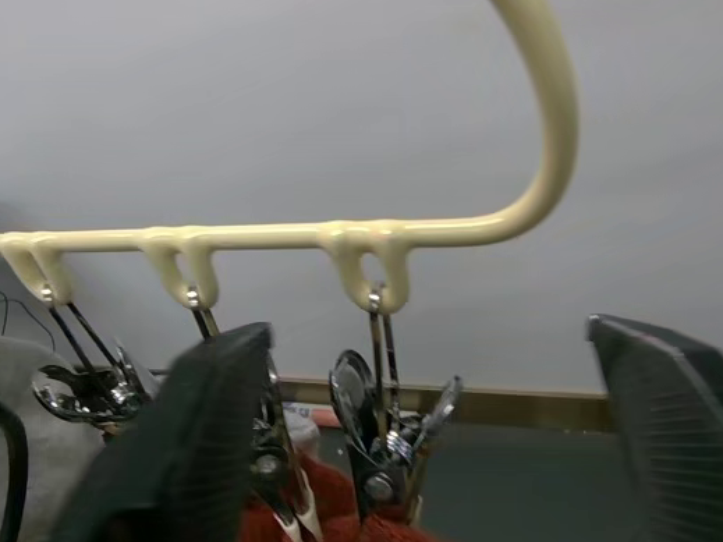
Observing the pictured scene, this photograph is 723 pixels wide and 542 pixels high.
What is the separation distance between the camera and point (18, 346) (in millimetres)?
206

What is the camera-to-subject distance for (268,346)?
0.367ft

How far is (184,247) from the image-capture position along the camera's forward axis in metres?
0.16

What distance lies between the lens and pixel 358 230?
0.15 m

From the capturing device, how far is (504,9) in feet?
0.32

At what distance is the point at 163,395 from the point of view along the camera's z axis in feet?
0.25
